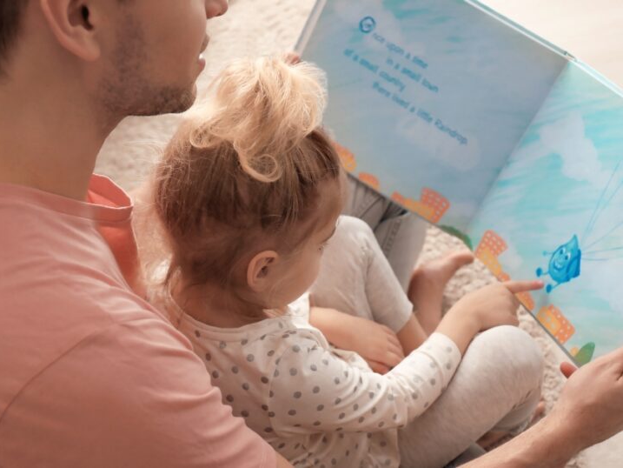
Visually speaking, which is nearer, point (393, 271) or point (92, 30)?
point (92, 30)

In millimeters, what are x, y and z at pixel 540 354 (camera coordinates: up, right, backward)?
(-152, 289, -1108)

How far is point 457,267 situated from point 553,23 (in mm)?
872

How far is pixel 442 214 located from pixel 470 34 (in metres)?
0.25

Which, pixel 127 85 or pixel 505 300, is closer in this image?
pixel 127 85

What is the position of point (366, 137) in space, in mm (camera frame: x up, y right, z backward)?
(134, 76, -1215)

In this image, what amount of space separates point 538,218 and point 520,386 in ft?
0.69

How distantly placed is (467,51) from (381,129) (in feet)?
0.55

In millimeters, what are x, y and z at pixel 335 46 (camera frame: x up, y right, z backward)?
(249, 32, -1163)

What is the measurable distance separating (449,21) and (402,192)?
0.83 ft

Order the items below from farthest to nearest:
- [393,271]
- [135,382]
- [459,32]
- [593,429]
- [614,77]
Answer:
[614,77], [393,271], [459,32], [593,429], [135,382]

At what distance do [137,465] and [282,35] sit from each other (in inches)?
54.1

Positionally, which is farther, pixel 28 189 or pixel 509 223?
pixel 509 223

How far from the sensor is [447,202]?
120 centimetres

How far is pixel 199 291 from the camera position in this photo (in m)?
0.90

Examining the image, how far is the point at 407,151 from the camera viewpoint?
1.20 metres

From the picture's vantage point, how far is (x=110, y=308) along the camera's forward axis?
2.25ft

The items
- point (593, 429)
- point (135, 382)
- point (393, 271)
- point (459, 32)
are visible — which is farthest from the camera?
point (393, 271)

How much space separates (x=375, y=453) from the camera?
1026mm

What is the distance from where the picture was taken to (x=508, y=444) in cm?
92

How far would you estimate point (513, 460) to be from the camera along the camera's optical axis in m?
0.89

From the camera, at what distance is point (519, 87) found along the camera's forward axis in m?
1.08

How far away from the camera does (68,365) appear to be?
0.66 m
